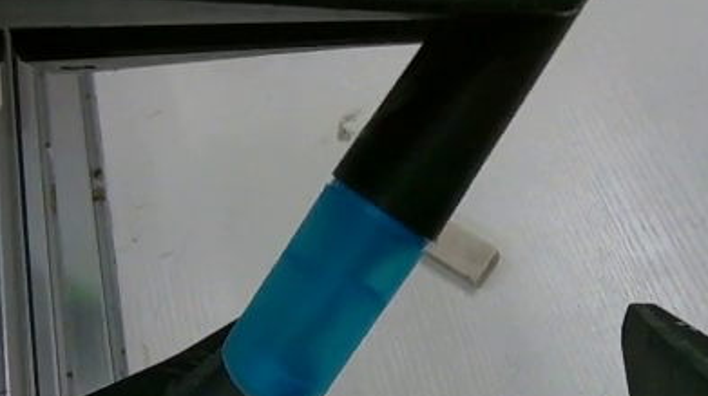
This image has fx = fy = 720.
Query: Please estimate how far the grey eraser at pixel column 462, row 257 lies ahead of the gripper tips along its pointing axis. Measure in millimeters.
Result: 132 millimeters.
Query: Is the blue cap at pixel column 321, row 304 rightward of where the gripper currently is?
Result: No.
